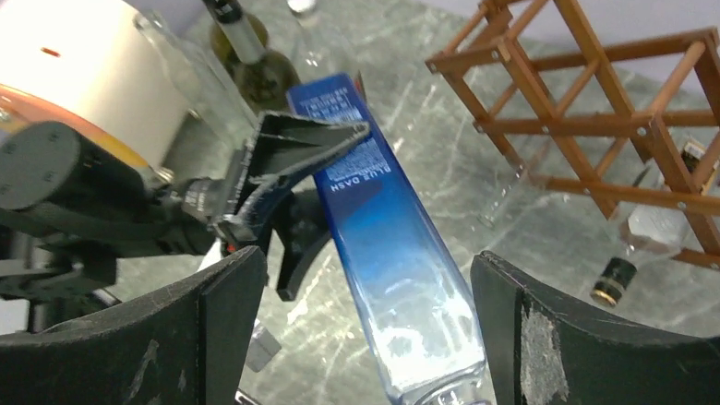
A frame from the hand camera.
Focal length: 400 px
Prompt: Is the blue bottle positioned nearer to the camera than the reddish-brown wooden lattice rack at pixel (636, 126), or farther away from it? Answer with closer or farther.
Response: closer

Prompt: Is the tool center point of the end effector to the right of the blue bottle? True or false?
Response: False.

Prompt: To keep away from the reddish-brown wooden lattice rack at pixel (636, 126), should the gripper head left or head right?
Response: left

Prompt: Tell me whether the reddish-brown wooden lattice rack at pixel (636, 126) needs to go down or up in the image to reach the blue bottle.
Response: down

